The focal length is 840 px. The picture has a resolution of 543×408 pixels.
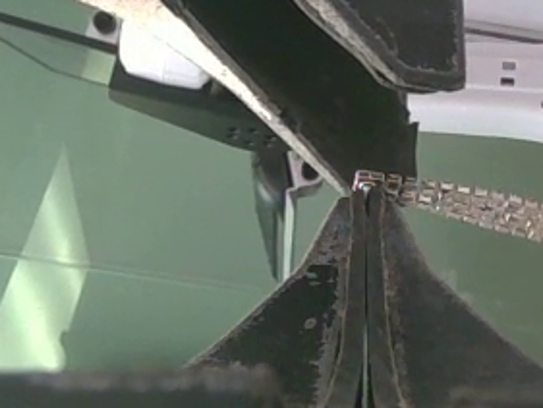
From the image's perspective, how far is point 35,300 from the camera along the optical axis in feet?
6.334

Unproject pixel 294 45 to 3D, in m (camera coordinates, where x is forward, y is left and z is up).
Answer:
(0.172, -0.005, 0.033)

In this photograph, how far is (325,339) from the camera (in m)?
0.086

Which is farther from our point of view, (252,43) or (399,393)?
(252,43)

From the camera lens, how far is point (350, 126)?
0.534ft

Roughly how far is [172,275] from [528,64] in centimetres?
134.3

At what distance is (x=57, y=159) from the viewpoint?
1.517 metres

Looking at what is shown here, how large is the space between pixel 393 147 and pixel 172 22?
0.187ft

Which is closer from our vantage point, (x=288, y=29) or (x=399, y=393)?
(x=399, y=393)

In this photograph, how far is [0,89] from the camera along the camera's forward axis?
4.547 feet

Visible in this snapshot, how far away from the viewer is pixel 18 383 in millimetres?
36

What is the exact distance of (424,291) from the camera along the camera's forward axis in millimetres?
99

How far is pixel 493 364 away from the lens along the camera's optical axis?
77mm

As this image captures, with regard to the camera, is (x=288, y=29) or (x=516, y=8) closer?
(x=288, y=29)

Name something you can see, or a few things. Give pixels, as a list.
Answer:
- short silver linked strip (509, 215)

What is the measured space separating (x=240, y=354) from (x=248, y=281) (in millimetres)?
1657

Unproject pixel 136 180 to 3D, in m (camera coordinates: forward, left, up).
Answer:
(1.525, 0.234, 0.045)

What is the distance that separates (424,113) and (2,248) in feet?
4.716
